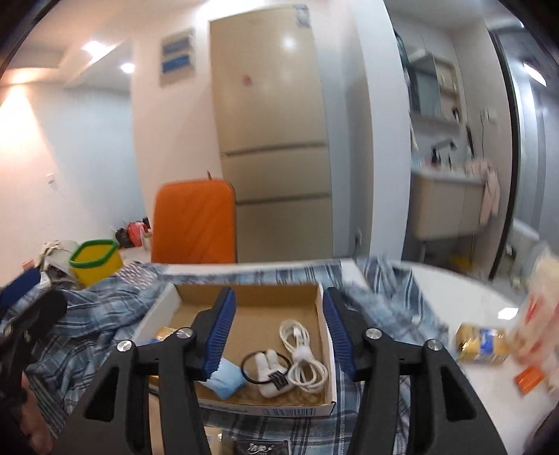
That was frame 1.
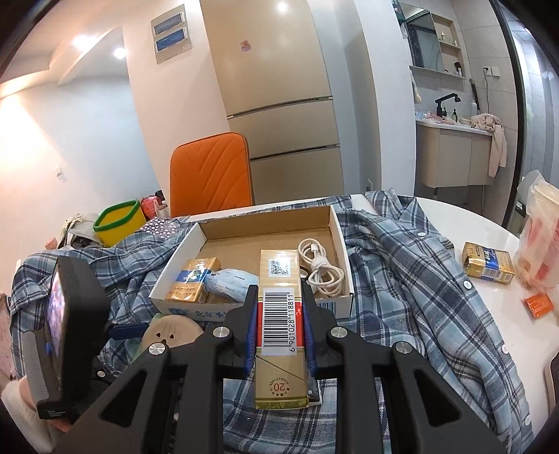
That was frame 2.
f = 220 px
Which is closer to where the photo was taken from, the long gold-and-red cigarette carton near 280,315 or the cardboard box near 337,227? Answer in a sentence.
Comparing how far the long gold-and-red cigarette carton near 280,315 and the cardboard box near 337,227 are from the camera, the nearer is the long gold-and-red cigarette carton.
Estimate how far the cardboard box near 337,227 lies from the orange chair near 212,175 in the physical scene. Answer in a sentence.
A straight line from the orange chair near 212,175 to the cardboard box near 337,227 would be 0.41 meters long.
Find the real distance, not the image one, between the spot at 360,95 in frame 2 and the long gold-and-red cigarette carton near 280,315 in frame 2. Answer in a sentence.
Measured point to point, the spot at 360,95 in frame 2 and the long gold-and-red cigarette carton near 280,315 in frame 2 are 1.44 meters apart.
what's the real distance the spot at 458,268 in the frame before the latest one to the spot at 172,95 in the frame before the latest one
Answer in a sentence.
distance from the spot at 458,268 in the frame before the latest one to the spot at 172,95 in the frame before the latest one is roughly 2.79 meters
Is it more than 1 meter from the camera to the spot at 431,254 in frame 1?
Yep
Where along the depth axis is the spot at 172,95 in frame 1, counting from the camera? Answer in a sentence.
In camera coordinates, the spot at 172,95 in frame 1 has a depth of 1.23 meters.
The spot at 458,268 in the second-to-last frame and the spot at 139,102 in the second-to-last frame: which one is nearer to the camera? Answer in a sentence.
Of the spot at 458,268 in the second-to-last frame and the spot at 139,102 in the second-to-last frame, nearest the camera position is the spot at 139,102 in the second-to-last frame.
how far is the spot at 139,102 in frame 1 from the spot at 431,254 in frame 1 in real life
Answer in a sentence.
In the real scene, the spot at 431,254 in frame 1 and the spot at 139,102 in frame 1 are separated by 2.89 meters, point to point.
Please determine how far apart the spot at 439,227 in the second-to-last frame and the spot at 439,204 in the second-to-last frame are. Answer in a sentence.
The spot at 439,204 in the second-to-last frame lies at a distance from the spot at 439,227 in the second-to-last frame of about 0.16 meters.
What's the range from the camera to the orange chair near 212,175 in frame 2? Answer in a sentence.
Looking through the camera, the orange chair near 212,175 in frame 2 is about 0.55 meters away.
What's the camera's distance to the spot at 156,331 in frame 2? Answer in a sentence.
Seen from the camera, the spot at 156,331 in frame 2 lies at a depth of 0.20 meters.
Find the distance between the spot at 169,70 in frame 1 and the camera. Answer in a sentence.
The camera sees the spot at 169,70 in frame 1 at a depth of 1.13 meters.
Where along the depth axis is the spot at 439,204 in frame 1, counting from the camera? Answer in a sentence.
The spot at 439,204 in frame 1 is at a depth of 1.04 meters.
